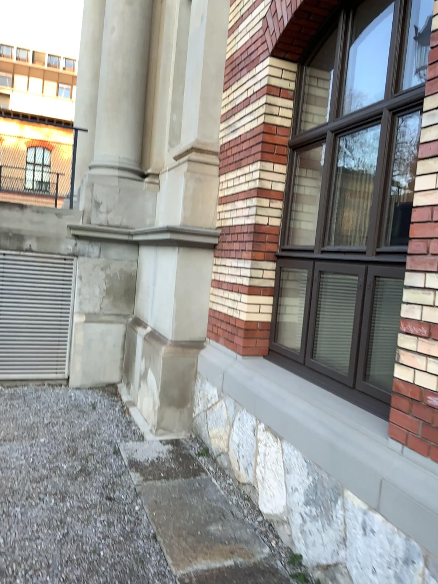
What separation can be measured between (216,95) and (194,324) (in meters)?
2.15

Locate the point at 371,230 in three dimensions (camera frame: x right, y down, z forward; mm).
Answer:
(908, -326, 2869)

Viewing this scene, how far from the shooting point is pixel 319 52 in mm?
3570

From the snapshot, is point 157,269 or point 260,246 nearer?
point 260,246

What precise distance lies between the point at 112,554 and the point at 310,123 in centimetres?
327

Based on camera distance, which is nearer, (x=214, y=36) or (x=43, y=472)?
(x=43, y=472)

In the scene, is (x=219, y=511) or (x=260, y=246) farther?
(x=260, y=246)

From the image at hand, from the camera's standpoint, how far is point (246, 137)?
13.4 feet

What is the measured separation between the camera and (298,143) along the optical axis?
375cm

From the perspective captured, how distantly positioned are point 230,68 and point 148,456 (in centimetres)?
349

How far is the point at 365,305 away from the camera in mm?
2803

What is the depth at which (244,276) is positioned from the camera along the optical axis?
3.99 m

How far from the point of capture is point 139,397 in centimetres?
484

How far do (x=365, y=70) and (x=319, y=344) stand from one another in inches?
106

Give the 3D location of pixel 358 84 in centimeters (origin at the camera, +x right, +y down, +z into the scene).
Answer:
(133, -191, 461)

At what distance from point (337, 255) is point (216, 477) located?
1845 millimetres

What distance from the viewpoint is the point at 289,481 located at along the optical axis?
277cm

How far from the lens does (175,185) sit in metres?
4.82

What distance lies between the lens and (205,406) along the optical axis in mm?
4184

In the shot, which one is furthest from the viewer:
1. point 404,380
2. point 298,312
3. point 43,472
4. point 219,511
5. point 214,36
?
point 214,36

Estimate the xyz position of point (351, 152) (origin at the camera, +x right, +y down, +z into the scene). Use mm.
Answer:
(1180, -1176, 4305)

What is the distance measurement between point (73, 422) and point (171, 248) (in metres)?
1.86

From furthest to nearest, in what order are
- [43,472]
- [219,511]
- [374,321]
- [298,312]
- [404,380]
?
[298,312], [43,472], [219,511], [374,321], [404,380]
